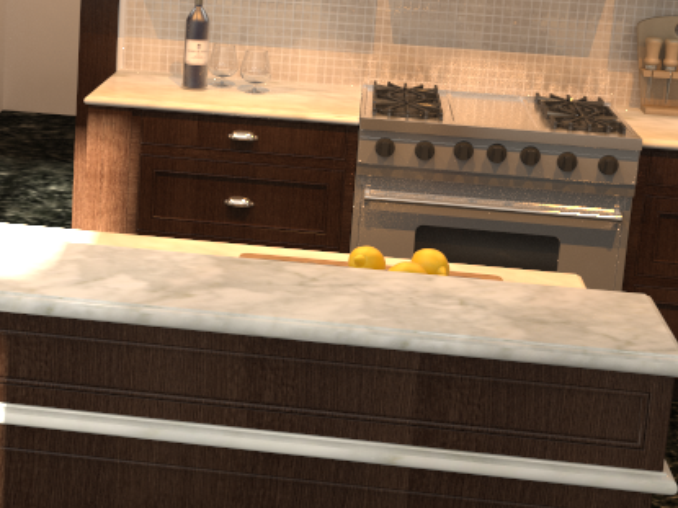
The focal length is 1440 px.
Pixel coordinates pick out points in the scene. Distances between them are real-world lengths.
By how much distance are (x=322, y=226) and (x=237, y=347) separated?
2.77 m

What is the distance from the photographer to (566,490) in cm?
226

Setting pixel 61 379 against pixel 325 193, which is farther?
pixel 325 193

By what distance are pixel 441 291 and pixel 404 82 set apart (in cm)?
311

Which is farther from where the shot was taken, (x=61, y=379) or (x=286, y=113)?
(x=286, y=113)

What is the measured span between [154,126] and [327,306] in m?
2.73

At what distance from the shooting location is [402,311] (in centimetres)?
228

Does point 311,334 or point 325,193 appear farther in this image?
point 325,193

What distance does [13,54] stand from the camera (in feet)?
29.5

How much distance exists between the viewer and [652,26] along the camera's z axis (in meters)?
5.28

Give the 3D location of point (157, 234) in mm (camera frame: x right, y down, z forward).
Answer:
(-628, -66, 4987)

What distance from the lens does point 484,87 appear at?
5.42 metres

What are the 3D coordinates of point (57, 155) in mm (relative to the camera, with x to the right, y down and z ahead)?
(-1568, -543, 7954)

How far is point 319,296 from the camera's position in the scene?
2.31 m

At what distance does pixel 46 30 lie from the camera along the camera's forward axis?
895 cm

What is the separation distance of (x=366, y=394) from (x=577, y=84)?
3380 millimetres

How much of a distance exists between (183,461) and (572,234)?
287 cm

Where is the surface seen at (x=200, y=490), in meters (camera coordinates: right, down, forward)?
(-0.22, 0.37, 2.29)

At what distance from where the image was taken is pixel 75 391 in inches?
88.4

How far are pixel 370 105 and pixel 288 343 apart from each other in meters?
2.92

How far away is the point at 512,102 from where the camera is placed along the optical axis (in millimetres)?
5329
